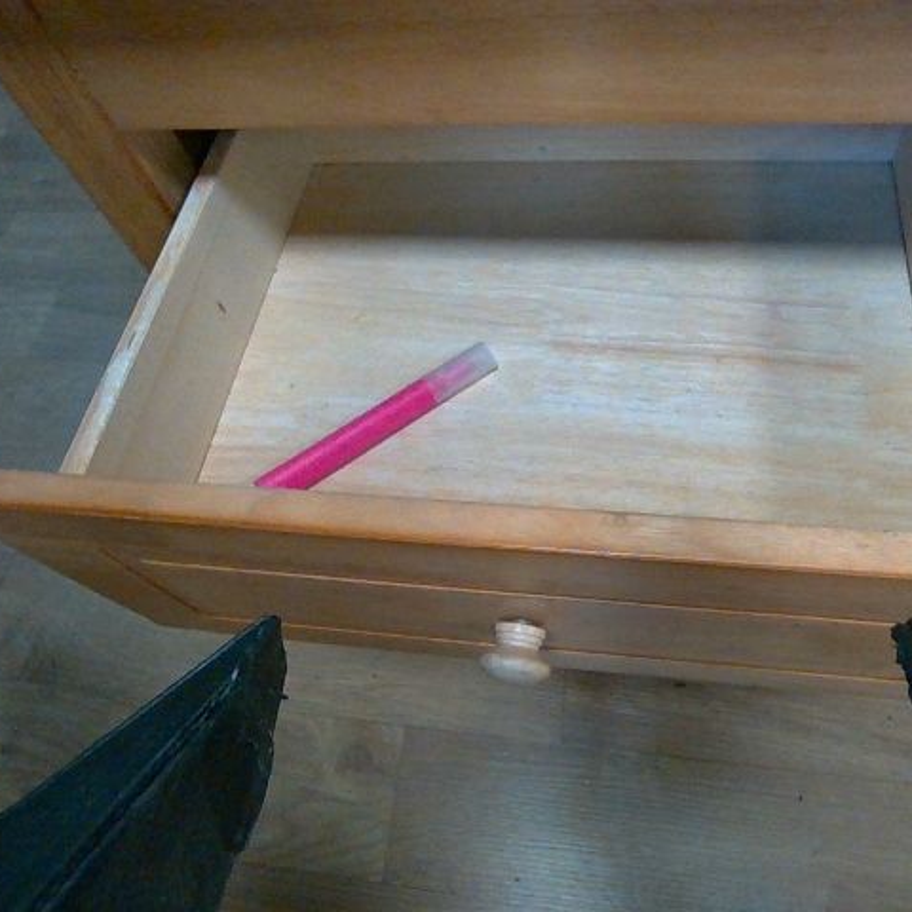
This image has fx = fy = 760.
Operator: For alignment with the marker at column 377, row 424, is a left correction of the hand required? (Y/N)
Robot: Y
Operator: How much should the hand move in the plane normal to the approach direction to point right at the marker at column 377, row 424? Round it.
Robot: left: 7 cm, down: 9 cm
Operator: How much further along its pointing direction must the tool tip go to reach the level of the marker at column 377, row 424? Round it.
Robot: ~23 cm
